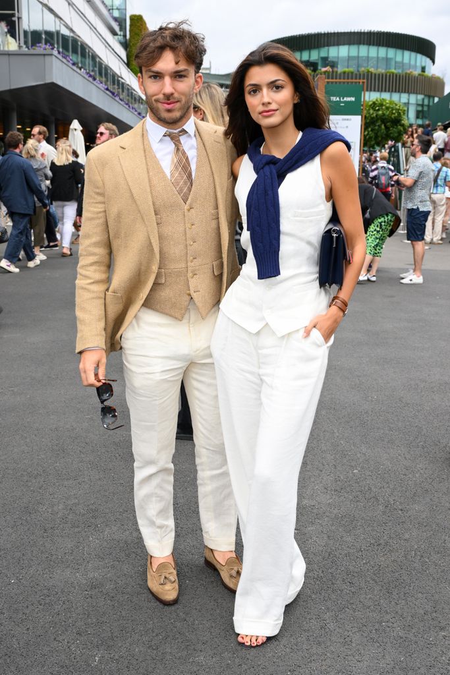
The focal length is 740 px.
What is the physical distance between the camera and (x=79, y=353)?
288cm

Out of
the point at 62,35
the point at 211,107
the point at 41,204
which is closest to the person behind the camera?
the point at 211,107

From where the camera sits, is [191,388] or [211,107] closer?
[191,388]

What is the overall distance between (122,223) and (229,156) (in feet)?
1.63

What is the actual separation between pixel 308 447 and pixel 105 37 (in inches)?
1605

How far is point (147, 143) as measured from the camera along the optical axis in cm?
279

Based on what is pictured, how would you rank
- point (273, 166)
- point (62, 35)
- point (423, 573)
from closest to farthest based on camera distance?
point (273, 166), point (423, 573), point (62, 35)

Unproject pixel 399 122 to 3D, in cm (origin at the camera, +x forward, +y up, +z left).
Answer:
(7606, 2226, -1806)

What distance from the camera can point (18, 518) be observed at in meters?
3.73

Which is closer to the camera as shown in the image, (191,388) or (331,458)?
(191,388)

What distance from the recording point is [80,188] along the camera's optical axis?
1368 centimetres

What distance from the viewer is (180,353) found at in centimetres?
286

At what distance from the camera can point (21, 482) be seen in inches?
165

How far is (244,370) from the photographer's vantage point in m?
2.70

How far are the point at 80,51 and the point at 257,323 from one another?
25478 millimetres

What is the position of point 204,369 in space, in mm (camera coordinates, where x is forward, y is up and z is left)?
(2945, -128, 82)

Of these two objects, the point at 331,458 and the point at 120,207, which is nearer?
the point at 120,207

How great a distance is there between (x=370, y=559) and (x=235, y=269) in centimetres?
146

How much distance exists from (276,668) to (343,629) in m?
0.36

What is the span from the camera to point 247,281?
270 cm

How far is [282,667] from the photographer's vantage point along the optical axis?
2580mm

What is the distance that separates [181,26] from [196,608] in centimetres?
225

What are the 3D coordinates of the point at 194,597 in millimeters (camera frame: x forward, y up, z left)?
(3039, -1074, 125)
